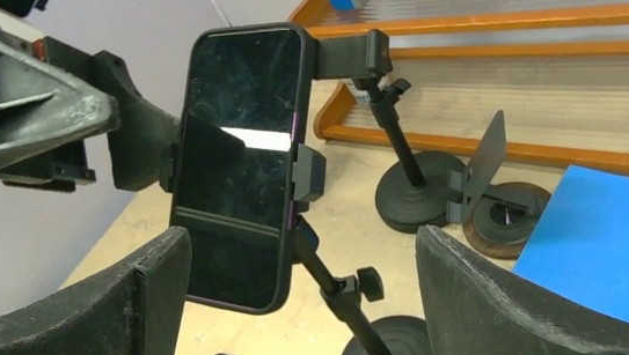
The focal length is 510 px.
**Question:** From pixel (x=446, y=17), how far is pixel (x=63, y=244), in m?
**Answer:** about 0.684 m

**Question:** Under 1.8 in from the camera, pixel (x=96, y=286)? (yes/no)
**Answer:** no

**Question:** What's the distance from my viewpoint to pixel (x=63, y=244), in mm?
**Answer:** about 819 mm

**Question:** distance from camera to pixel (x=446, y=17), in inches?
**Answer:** about 20.3 in

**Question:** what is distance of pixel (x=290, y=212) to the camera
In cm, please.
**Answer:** about 24.7 cm

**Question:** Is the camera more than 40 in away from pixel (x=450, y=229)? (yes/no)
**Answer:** no

